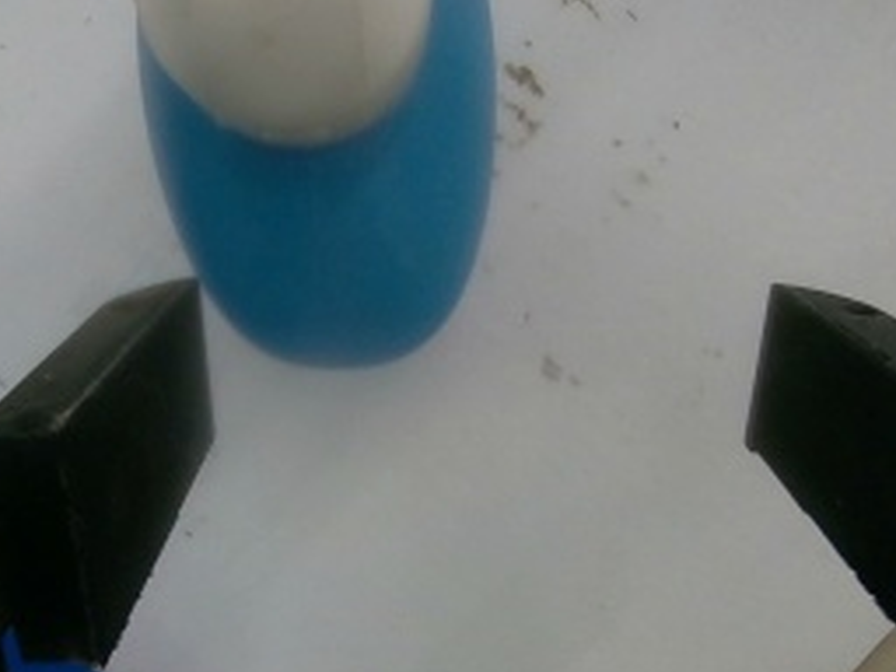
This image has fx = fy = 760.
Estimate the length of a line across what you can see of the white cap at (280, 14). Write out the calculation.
True size ≈ 3.1 cm
Edges: (138, 14), (428, 14)
Size in the image = 428 − 138 = 290 px
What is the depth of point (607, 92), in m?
0.27
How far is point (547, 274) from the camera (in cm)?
27.1
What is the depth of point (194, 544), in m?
0.28
